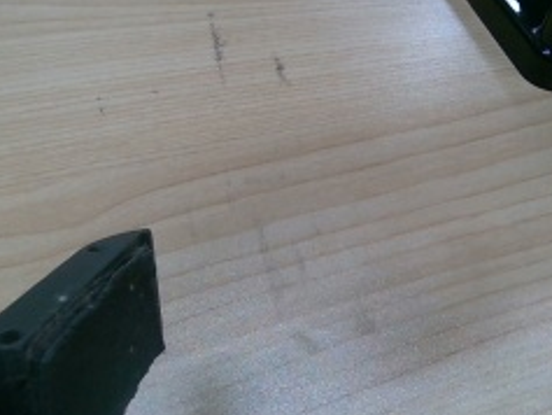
Tell me the distance from the viewpoint to the spot at column 189, row 192.
A: 0.06 m
B: 0.16 m
C: 0.10 m
D: 0.04 m
Answer:
B
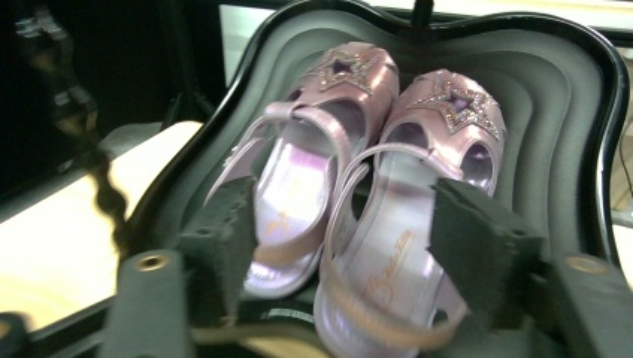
Tell me the distance from the viewpoint to the spot at column 403, row 260.
A: 0.11 m
B: 0.17 m
C: 0.27 m
Answer:
B
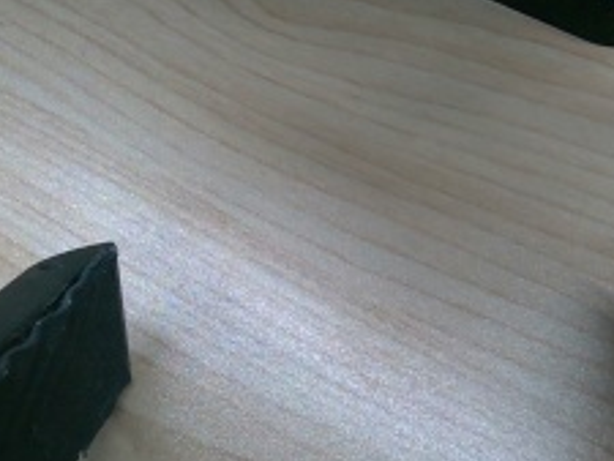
Tell me the distance from the viewpoint to the spot at column 61, row 211.
A: 0.08 m
B: 0.06 m
C: 0.12 m
Answer:
C
